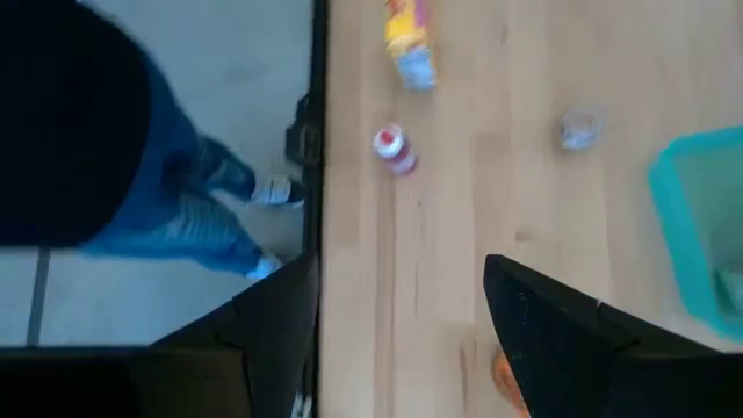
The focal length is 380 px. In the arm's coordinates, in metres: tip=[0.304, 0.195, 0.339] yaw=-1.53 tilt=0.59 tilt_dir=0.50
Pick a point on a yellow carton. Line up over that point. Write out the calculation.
Yellow carton: at (409, 30)
Going straight down, the gripper lands at: (464, 268)
Offset right in the picture ≈ -0.037 m
Offset up in the picture ≈ 0.231 m
Picture right, in the arm's axes = (cos(yaw), sin(yaw)) = (cos(-1.53), sin(-1.53)) = (0.041, -0.999)
Picture up, in the arm's axes = (-sin(yaw), cos(yaw)) = (0.999, 0.041)
Move = offset right * picture right + offset up * picture up = -0.037 * (0.041, -0.999) + 0.231 * (0.999, 0.041) = (0.229, 0.046) m
Goal = tip + move = (0.304, 0.195) + (0.229, 0.046) = (0.533, 0.241) m
Distance to move = sqrt(0.229^2 + 0.046^2) = 0.234 m
Lined up to begin with (within 0.02 m)? 0.234 >= 0.02, so no
